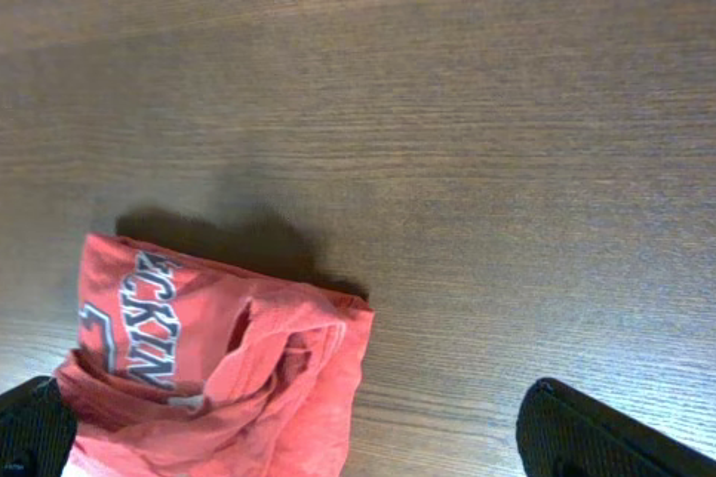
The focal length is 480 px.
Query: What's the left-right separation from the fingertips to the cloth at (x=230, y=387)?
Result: Lining my fingers up with the cloth at (x=230, y=387) takes a sideways move of 36 millimetres to the left.
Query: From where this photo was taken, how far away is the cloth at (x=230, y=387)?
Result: In this image, the depth of the cloth at (x=230, y=387) is roughly 269 millimetres.
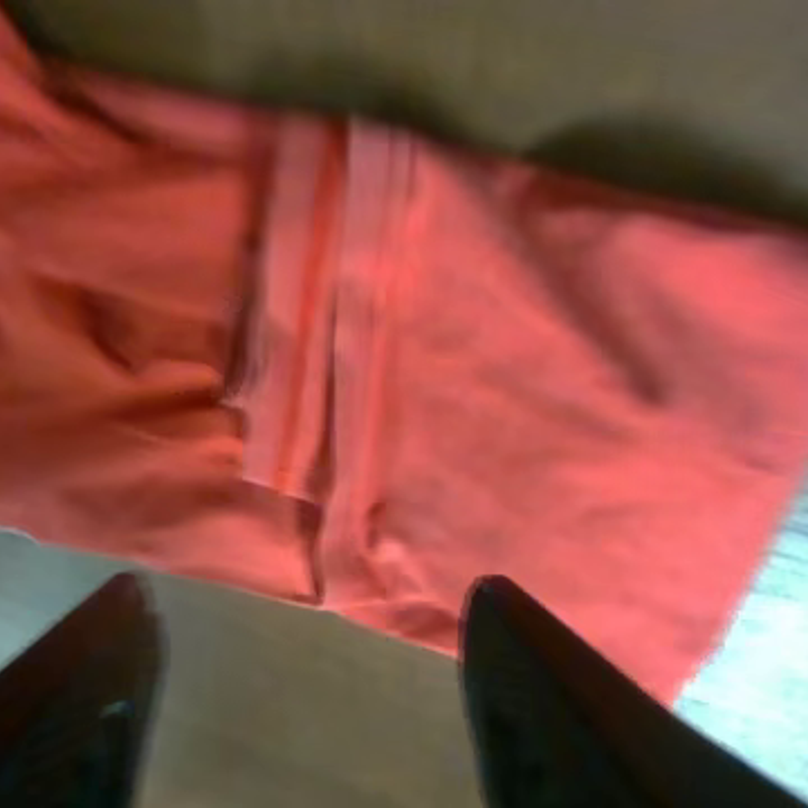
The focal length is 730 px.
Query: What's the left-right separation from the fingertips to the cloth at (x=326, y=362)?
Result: Lining my fingers up with the cloth at (x=326, y=362) takes a sideways move of 5 millimetres to the right.
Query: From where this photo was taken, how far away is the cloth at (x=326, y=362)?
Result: In this image, the depth of the cloth at (x=326, y=362) is roughly 222 millimetres.
